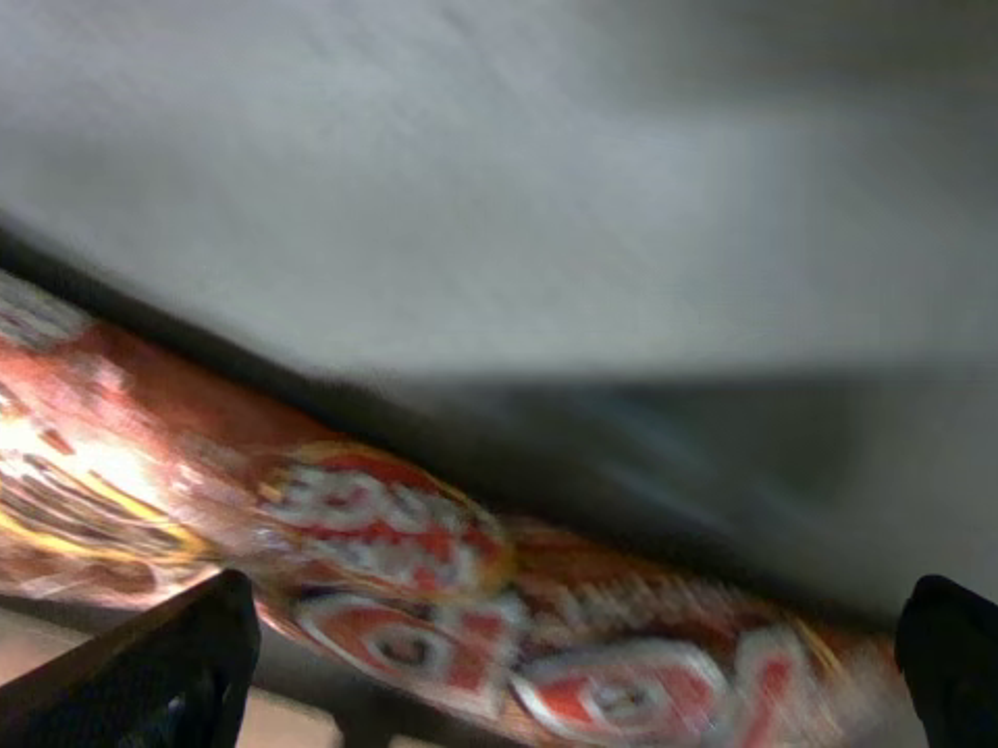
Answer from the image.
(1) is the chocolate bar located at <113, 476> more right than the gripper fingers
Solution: no
